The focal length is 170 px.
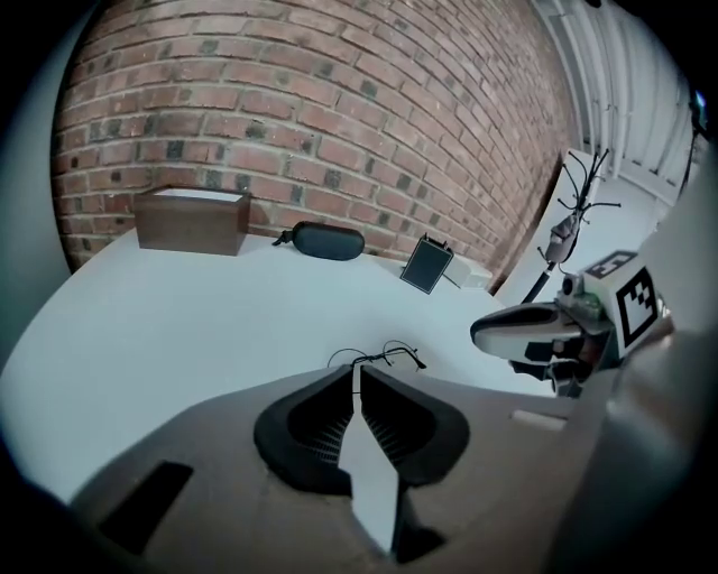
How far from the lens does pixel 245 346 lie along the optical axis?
150 millimetres

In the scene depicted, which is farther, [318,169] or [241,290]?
[318,169]

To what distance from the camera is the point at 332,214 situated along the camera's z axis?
1.346 feet

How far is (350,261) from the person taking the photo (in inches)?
16.21

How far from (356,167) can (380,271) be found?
0.264m

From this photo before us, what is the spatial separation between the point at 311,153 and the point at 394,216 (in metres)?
0.283

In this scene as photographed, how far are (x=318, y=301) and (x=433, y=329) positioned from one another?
0.215 m

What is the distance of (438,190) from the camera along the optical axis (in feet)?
1.553

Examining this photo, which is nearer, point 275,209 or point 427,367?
point 427,367

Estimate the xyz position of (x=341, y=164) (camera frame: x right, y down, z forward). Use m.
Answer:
(-0.040, -0.276, 0.344)

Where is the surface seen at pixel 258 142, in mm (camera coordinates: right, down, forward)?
(-203, -285, 254)

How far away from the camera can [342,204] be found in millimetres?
404

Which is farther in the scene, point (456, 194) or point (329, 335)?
point (456, 194)

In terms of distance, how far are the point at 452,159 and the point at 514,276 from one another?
40.66 inches

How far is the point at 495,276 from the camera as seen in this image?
1044 millimetres

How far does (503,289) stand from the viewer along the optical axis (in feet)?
3.346

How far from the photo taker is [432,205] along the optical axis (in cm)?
50.2
